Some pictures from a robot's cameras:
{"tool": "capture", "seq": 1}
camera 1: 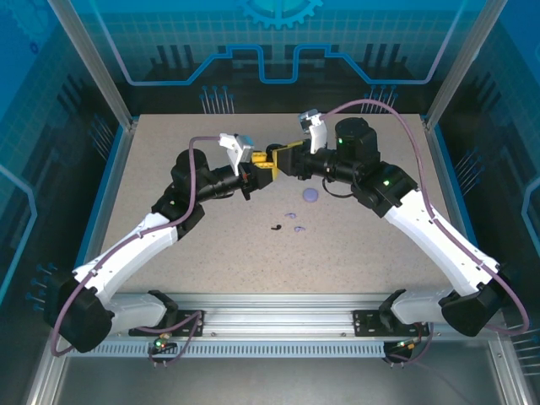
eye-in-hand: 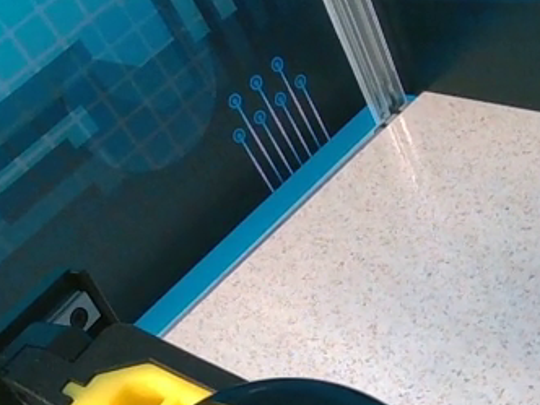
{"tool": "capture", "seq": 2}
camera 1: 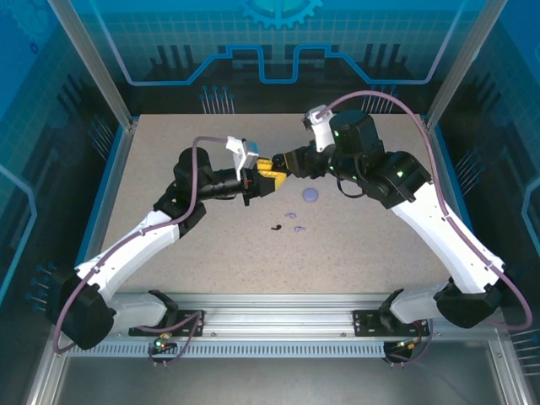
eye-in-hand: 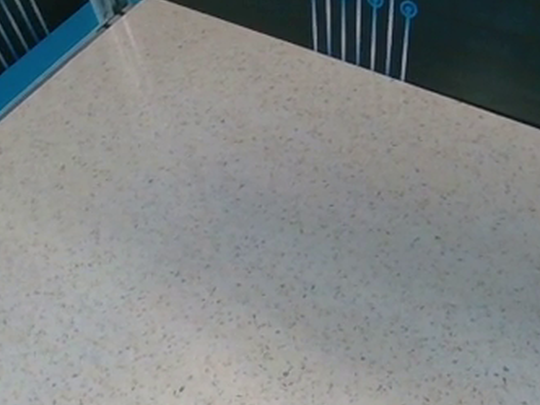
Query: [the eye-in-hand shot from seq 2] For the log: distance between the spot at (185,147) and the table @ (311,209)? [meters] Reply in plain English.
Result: Around 0.16 m, point to point.
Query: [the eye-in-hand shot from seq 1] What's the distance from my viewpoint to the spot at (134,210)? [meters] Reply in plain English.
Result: Looks like 0.76 m.
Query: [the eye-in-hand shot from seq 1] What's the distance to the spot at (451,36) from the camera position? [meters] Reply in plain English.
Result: Close to 0.77 m.
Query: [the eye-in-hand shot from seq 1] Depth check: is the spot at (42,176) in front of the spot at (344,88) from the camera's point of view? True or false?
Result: true
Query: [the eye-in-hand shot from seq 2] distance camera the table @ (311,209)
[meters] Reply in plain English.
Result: I'd estimate 0.61 m.
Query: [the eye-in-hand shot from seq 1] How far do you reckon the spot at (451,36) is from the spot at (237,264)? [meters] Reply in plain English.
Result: Around 0.37 m, point to point.
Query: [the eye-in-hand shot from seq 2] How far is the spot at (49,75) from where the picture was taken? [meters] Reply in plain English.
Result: Roughly 0.80 m.
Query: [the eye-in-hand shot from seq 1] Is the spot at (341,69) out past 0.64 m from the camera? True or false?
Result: true
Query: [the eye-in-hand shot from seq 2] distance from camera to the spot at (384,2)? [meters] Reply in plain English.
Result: That's 0.66 m.
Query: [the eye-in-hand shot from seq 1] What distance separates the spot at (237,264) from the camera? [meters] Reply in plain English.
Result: I'd estimate 0.78 m.
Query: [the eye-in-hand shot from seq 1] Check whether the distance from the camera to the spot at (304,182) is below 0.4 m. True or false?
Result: false
